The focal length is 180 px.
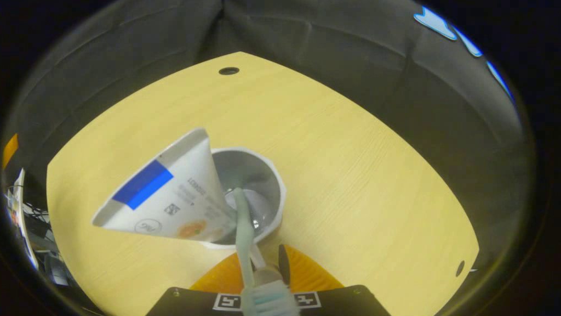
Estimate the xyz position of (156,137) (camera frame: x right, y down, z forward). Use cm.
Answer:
(-20.3, -4.5, 23.8)

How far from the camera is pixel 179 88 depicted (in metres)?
0.323

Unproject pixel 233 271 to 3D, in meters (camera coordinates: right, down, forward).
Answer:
(-0.028, 0.079, 0.084)

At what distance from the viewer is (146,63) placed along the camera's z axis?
0.661m

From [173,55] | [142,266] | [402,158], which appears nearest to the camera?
[142,266]

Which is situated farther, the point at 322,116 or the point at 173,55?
the point at 173,55

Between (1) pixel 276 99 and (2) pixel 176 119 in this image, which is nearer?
(2) pixel 176 119

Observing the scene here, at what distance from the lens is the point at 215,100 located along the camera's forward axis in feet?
0.996

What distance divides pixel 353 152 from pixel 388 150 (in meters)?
0.099

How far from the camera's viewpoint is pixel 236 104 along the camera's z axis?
302 mm

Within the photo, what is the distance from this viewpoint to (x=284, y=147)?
0.259m

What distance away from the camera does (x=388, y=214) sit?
0.226m

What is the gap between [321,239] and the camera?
0.189 meters

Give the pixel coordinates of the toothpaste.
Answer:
[169,197]

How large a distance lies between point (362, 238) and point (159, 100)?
0.467m

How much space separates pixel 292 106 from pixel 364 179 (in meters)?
0.194

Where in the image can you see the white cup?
(248, 192)

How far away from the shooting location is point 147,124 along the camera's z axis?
0.823 ft

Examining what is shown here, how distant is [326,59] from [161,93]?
1.478 feet

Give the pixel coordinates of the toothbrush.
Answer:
[248,247]
